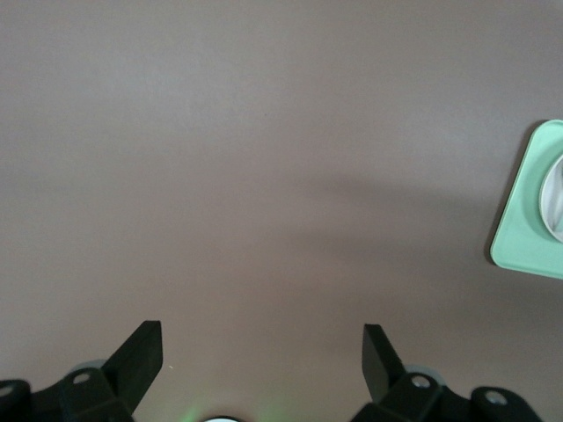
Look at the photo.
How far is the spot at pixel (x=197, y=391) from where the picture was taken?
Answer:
68 centimeters
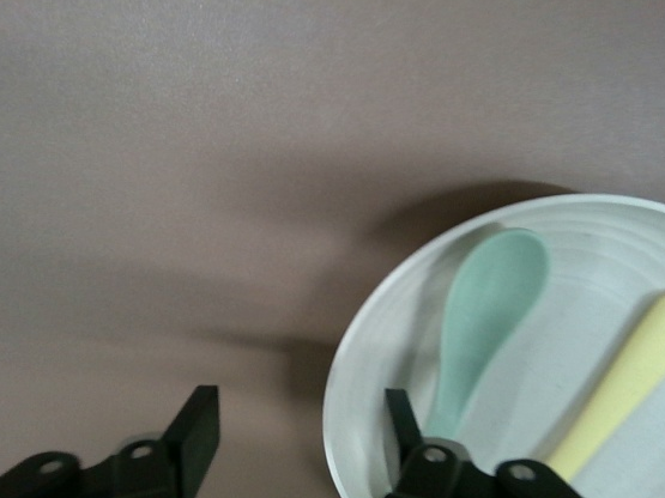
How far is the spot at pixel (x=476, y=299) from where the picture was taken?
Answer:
20 centimeters
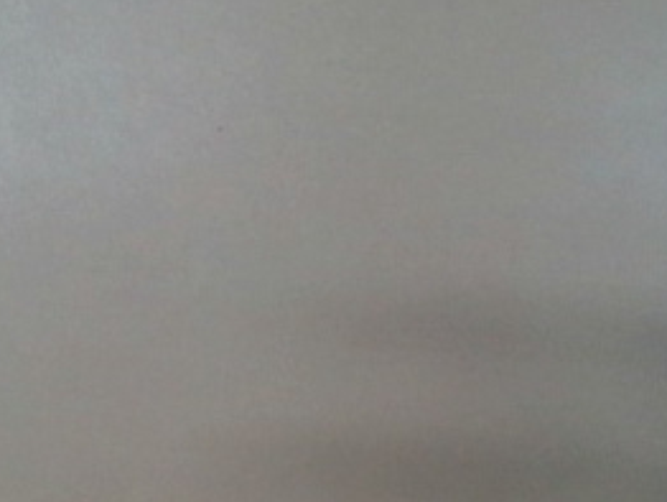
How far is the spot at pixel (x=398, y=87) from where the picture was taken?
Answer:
61 centimeters
